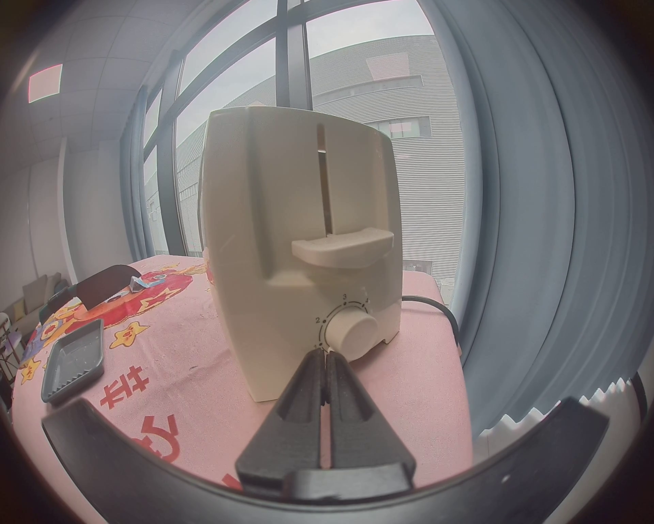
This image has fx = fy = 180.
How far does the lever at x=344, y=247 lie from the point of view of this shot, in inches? About 2.9 in.
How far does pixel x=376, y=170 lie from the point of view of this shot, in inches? About 4.0 in.
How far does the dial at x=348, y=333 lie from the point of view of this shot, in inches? About 3.5 in.
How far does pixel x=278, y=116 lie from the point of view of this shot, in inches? About 2.6 in.
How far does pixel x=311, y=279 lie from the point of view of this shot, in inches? About 3.5 in.
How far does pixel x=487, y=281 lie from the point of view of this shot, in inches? About 13.4 in.
